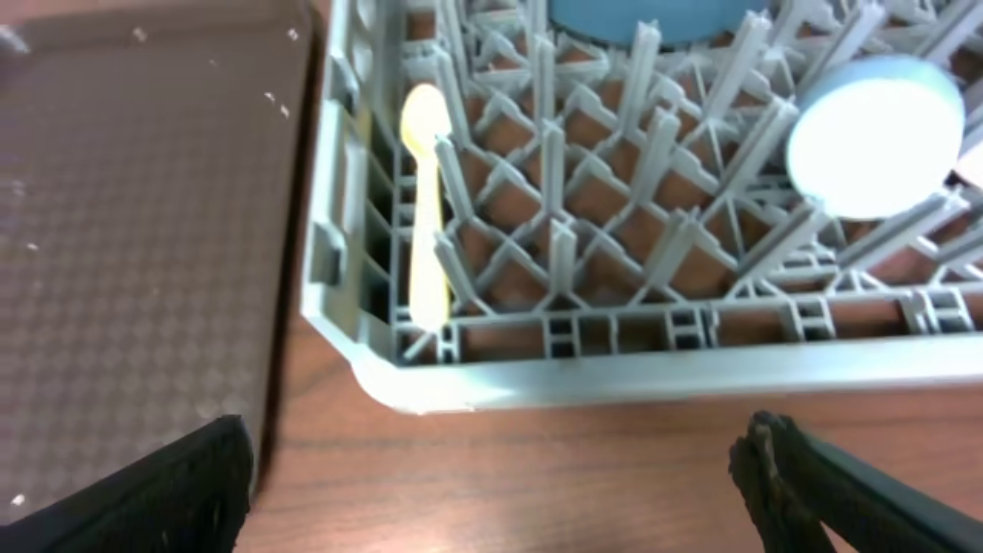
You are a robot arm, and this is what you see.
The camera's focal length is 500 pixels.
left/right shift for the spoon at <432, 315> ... Left by 3.1 centimeters
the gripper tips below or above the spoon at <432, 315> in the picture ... Below
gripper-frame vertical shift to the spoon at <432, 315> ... Down by 6.5 centimeters
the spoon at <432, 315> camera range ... 27.8 centimeters
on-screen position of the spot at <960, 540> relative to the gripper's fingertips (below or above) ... Below
